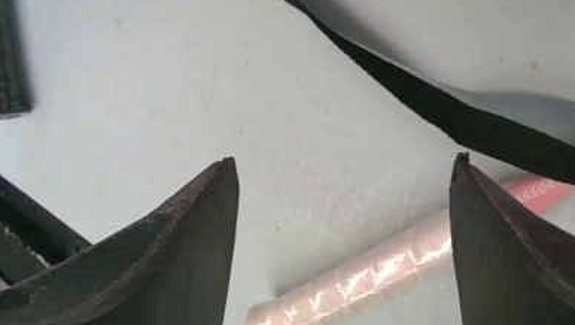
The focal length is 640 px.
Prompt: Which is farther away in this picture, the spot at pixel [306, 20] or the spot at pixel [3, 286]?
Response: The spot at pixel [3, 286]

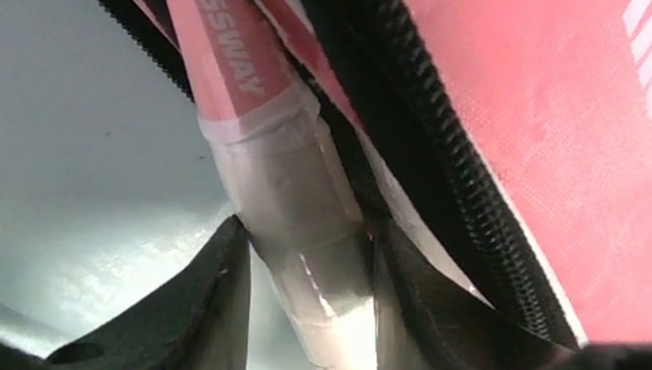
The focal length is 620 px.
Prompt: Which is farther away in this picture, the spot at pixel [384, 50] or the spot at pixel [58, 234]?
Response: The spot at pixel [58, 234]

